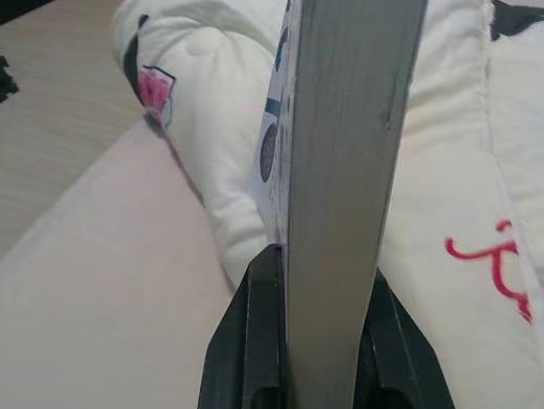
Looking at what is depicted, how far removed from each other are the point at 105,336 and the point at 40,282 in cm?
7.1

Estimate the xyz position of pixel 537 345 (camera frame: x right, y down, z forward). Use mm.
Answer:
(106, 57, 172)

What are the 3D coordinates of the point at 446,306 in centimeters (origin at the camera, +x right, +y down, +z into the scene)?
(7.2, 4.2, 17.6)

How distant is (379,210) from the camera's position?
6.2 centimetres

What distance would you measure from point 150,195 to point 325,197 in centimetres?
30.2

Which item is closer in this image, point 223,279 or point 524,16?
point 223,279

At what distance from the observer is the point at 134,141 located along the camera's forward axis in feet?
1.317

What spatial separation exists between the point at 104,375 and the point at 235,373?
208mm

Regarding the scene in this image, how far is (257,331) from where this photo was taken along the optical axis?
7.0cm

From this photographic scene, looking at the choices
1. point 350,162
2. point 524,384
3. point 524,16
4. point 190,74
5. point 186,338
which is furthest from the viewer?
point 524,16

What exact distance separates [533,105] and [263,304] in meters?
0.371

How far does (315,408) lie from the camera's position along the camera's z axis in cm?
7.1

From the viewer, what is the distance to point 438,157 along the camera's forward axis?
0.795 ft

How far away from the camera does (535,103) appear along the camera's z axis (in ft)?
1.183

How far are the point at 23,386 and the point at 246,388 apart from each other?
0.760 feet

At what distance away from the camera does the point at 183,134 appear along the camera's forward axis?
1.068ft

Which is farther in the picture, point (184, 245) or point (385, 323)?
point (184, 245)

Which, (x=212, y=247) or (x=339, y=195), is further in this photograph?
(x=212, y=247)

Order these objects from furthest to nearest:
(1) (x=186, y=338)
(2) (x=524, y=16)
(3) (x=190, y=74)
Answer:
(2) (x=524, y=16) > (3) (x=190, y=74) > (1) (x=186, y=338)

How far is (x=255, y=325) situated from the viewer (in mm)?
71

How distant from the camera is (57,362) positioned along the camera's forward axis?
243 millimetres

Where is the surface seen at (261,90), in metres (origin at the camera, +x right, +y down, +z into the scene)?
(-0.008, -0.079, 0.292)

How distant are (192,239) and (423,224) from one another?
0.168 m
